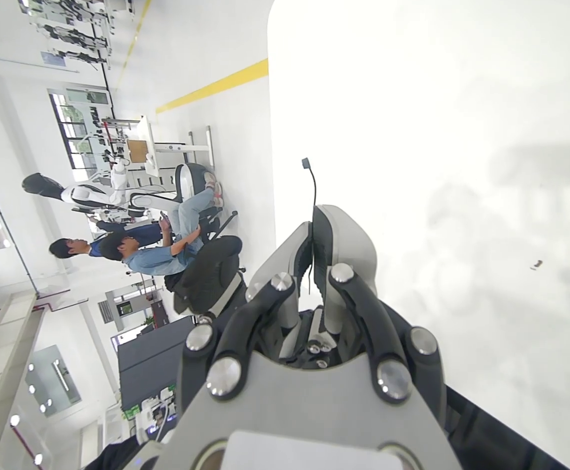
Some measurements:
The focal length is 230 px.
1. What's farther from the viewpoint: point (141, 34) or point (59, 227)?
Point (59, 227).
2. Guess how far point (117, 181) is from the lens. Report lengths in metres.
About 2.33 m.
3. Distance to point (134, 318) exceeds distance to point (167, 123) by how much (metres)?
About 1.71 m.
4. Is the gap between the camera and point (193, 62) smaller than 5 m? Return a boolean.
True
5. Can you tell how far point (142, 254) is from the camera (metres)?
About 2.12 m.
